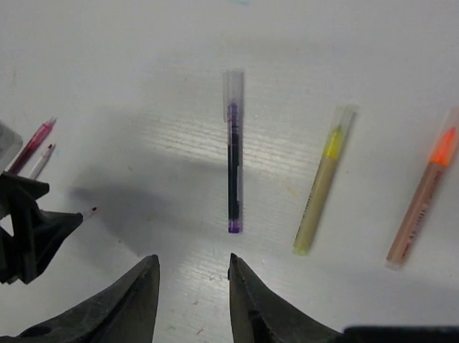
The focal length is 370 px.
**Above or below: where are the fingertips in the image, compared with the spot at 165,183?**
below

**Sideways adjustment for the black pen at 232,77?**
right: 2.7 centimetres

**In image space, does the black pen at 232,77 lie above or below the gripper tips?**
above

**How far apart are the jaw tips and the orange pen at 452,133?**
21.8 centimetres

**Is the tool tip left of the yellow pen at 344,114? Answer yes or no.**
yes

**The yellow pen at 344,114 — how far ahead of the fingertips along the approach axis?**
16.1 centimetres

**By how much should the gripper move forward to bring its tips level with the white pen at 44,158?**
24.0 centimetres

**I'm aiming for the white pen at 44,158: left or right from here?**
left

